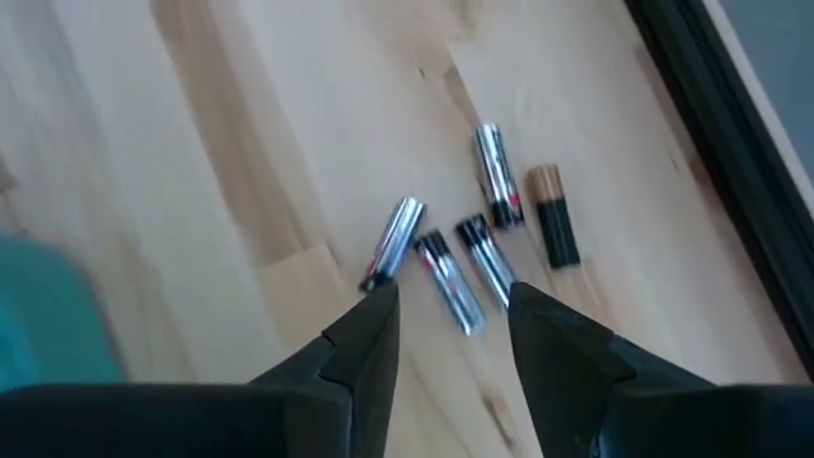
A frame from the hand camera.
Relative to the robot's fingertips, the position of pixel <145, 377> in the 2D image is lower.
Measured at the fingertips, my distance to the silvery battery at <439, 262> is 7.9 centimetres.
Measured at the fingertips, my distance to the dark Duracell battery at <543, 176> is 11.0 centimetres.
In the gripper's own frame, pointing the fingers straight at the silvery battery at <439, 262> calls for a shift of 0.3 centimetres to the right and 2.3 centimetres down.
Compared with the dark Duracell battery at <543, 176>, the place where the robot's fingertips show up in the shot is lower.
